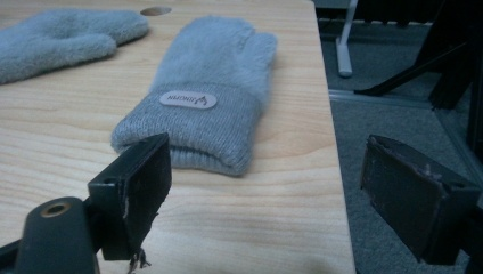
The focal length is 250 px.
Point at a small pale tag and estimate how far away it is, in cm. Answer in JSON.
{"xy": [188, 99], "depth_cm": 15.8}
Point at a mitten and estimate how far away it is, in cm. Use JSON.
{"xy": [203, 105], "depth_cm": 15.4}
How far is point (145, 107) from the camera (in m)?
0.15
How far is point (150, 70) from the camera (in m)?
0.25
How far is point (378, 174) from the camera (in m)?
0.08
